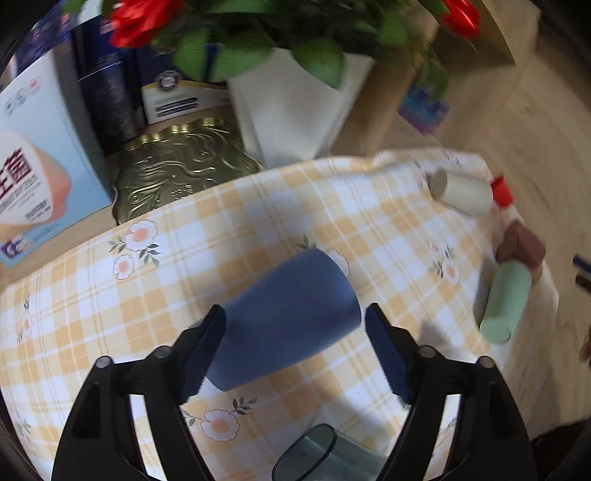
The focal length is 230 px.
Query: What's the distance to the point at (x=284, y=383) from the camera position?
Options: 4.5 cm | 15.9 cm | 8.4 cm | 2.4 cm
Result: 15.9 cm
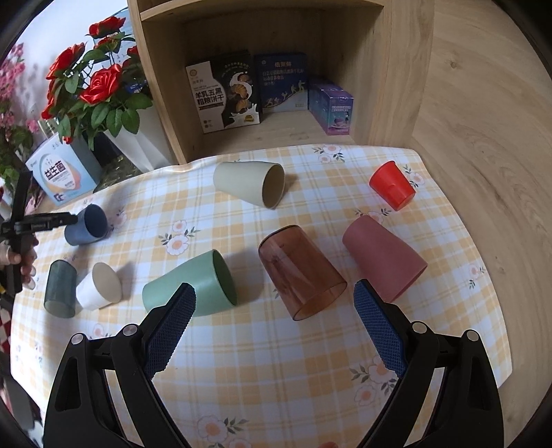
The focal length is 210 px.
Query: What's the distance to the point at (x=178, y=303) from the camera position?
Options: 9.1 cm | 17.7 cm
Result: 9.1 cm
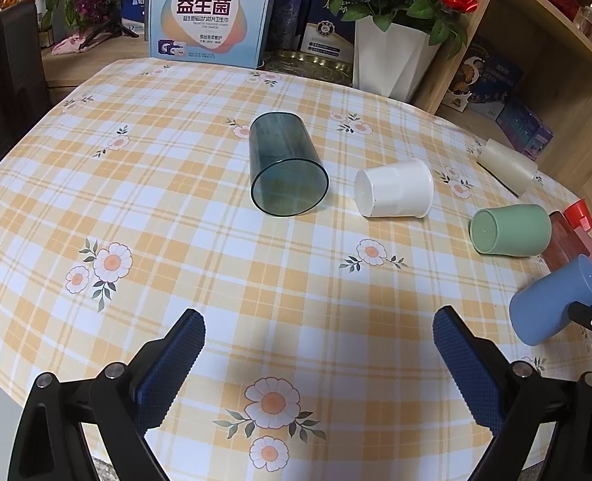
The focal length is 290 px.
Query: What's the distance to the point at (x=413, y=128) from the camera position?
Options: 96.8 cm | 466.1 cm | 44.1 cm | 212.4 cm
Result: 44.1 cm
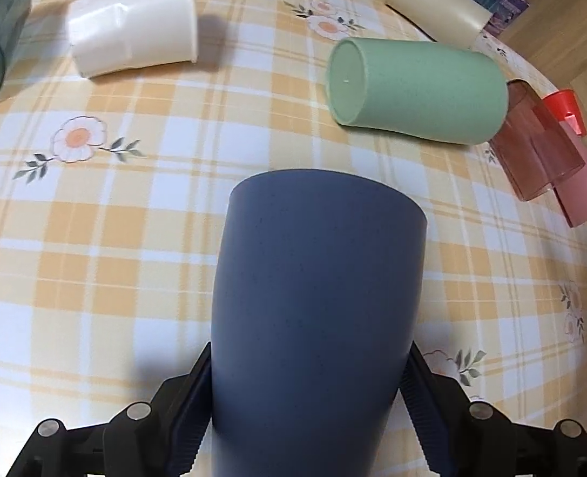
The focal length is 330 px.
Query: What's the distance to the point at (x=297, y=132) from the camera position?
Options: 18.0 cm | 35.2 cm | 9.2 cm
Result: 18.0 cm
